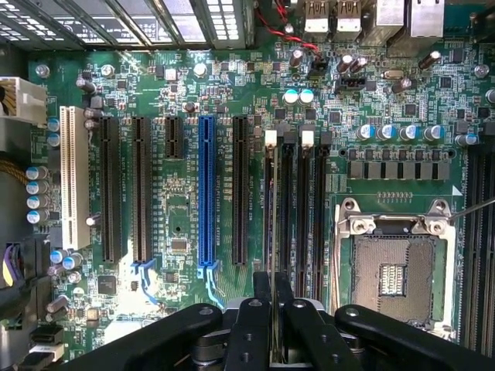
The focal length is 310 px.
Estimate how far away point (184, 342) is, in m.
0.091
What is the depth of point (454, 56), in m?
0.181
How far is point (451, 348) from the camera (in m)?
0.080
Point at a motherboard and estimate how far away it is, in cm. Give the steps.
Pixel: (226, 165)
Edges: (47, 204), (465, 185)
Span in pixels = √((465 - 47)² + (204 - 185)²) = 418 px
Physical span ≈ 26.5 cm
Distance from the camera = focal length × physical span / span in pixels = 310 × 26.5 / 418 = 19.7 cm
